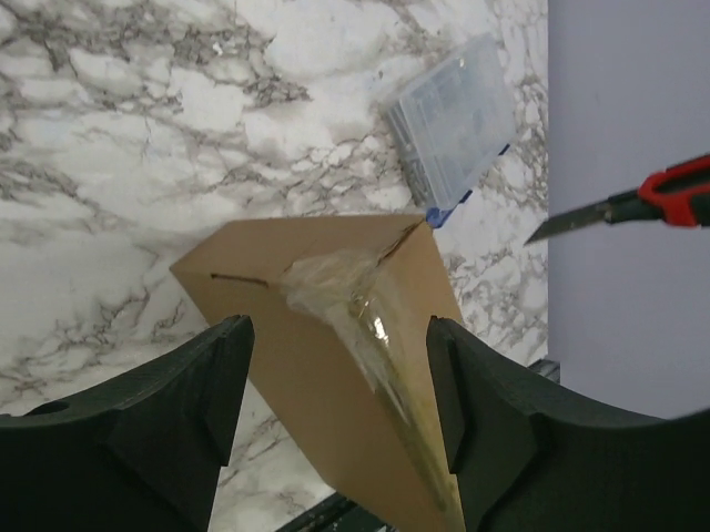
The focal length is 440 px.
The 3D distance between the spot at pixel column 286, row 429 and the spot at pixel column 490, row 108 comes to 43.2 cm.
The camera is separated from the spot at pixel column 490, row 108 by 52.8 cm.
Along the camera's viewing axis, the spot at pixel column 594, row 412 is 6.8 cm out.
